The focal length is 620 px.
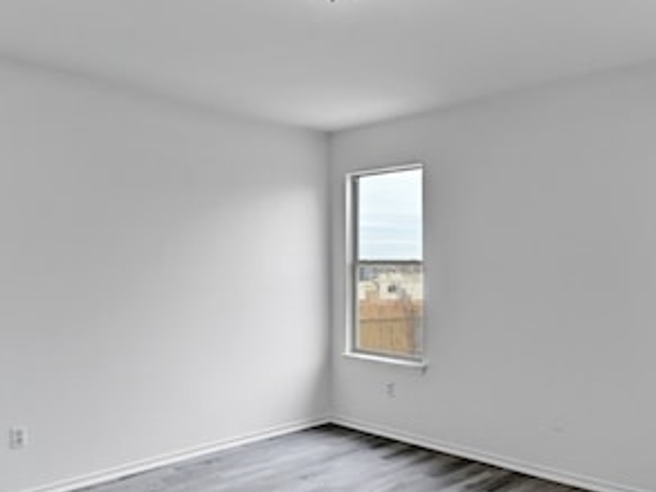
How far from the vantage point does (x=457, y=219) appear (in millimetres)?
4538

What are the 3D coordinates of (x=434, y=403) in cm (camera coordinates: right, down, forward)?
(84, 122, 467)

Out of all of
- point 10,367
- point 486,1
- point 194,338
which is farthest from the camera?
point 194,338

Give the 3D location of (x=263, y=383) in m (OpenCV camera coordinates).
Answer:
(-0.48, 1.12, 5.14)

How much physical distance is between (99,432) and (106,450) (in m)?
0.13

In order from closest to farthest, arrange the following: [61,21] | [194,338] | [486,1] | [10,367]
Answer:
[486,1]
[61,21]
[10,367]
[194,338]

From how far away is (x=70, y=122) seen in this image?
4242mm

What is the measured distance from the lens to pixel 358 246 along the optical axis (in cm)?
552

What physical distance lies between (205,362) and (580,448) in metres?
2.76

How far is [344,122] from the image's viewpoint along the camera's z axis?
17.2ft

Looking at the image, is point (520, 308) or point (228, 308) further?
point (228, 308)

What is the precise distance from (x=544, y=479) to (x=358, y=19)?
10.0 feet

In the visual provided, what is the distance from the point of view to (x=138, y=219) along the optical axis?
451 cm

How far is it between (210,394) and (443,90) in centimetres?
281

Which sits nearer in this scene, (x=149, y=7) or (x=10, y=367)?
(x=149, y=7)

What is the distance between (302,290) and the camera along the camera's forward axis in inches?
214

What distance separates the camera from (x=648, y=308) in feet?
11.1

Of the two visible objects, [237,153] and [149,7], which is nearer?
[149,7]

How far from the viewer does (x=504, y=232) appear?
4.20 metres

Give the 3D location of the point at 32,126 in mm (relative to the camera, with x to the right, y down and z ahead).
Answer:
(-1721, -705, 4103)

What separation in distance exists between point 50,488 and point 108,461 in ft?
1.20

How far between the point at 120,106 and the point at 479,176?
2485 millimetres

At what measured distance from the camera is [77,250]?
4.26 m
